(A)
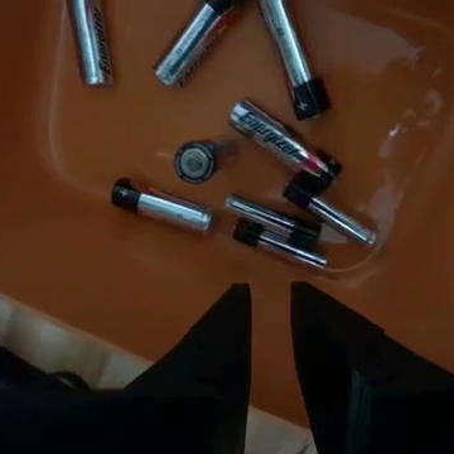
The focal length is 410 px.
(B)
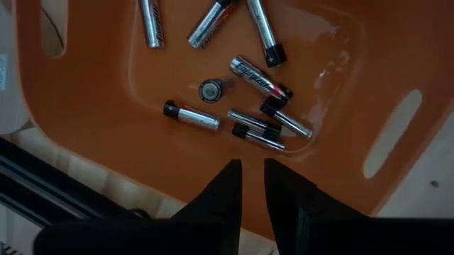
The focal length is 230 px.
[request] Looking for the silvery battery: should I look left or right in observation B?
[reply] left
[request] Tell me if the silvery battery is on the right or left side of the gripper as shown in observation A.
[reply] left
